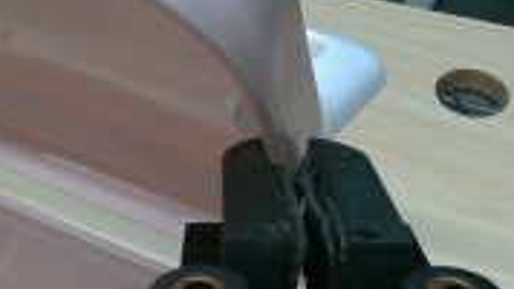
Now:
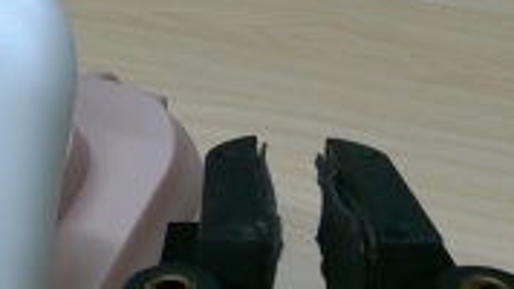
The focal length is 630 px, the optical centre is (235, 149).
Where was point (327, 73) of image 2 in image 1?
hidden
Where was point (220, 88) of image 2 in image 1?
hidden
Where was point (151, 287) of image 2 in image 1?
on the gripper
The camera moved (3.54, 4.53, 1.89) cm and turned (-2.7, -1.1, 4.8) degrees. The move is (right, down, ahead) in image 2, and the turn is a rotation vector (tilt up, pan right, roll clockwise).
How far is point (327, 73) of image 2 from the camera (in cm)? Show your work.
Same point in image 1: hidden, so can't triangulate
Depth ≈ 36.3 cm
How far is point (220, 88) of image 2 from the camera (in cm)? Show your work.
Same point in image 1: hidden, so can't triangulate
Depth ≈ 36.6 cm
